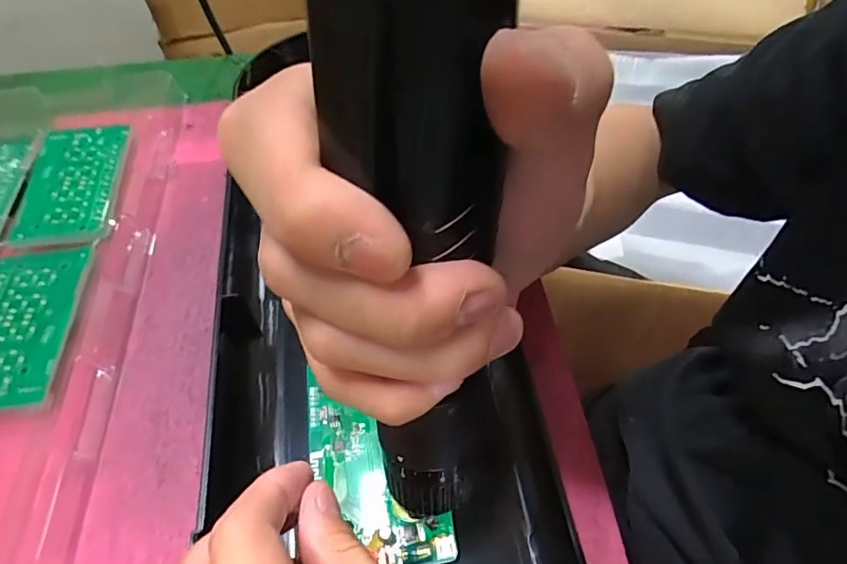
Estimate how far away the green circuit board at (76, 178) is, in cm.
36.7
